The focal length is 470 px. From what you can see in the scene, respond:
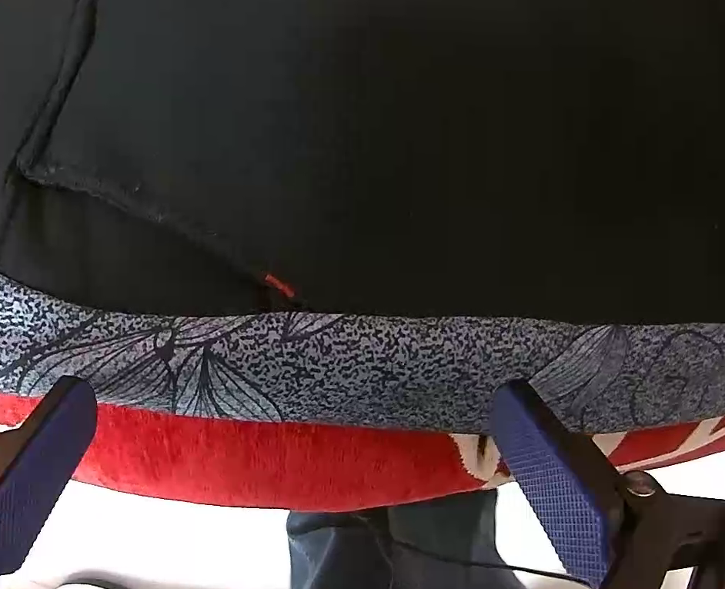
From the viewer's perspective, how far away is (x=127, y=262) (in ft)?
0.39

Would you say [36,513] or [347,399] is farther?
[347,399]

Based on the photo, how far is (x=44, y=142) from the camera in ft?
0.35

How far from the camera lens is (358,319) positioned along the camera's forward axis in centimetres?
13.0

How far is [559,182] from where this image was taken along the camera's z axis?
0.14 meters

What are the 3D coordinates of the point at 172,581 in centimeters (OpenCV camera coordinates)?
(-28.6, 48.3, 63.0)

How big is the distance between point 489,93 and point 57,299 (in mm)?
145

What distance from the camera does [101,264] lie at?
0.381ft

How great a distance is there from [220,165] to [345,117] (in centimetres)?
3.9

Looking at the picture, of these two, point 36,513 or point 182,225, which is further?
point 182,225

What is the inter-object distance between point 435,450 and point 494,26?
161 mm

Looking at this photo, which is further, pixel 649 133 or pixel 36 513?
pixel 649 133

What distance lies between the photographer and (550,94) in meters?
0.14

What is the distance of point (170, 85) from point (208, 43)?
0.02m

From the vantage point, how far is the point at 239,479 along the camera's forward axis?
0.588 ft

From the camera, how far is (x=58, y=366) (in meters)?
0.11

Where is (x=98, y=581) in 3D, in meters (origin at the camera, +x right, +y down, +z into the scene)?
(-0.421, 0.515, 0.614)
